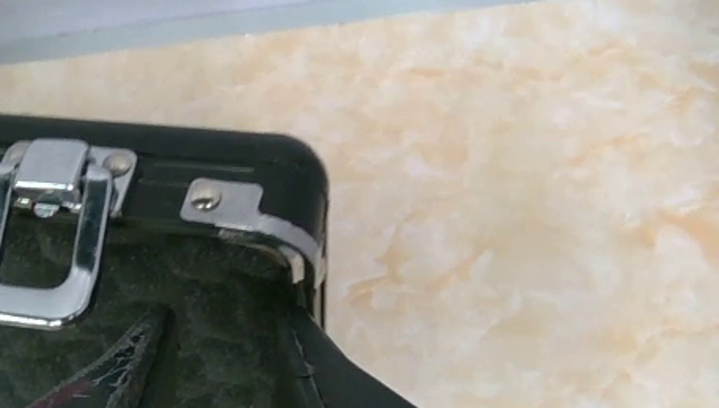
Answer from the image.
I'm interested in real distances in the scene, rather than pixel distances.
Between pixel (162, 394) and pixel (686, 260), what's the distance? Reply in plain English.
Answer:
I'd say 0.325 metres.
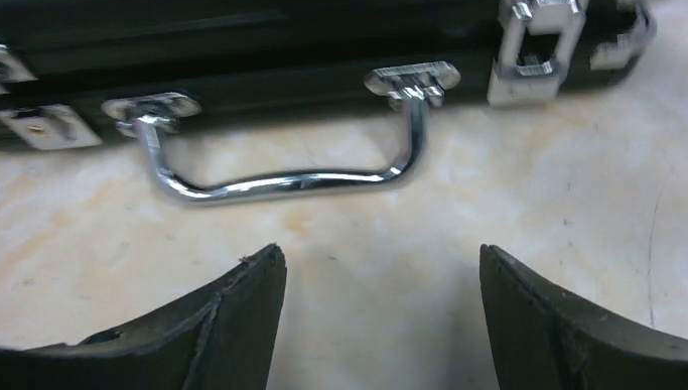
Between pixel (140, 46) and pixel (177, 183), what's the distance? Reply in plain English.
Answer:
I'd say 0.054 metres.
